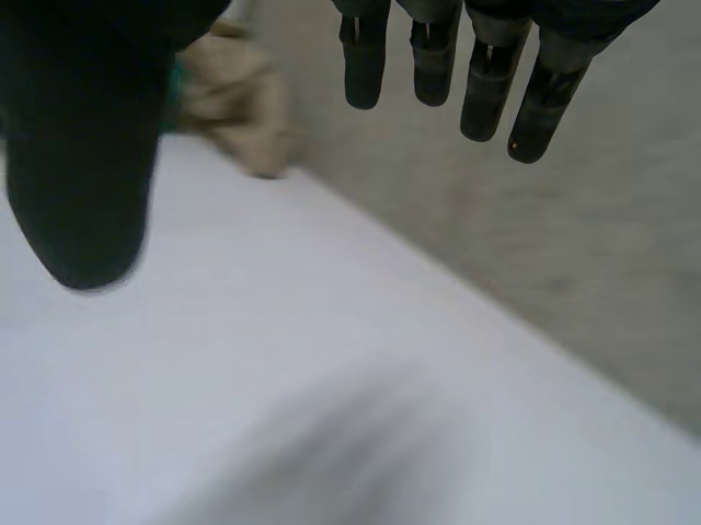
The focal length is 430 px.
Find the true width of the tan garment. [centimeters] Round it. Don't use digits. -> seventeen centimetres
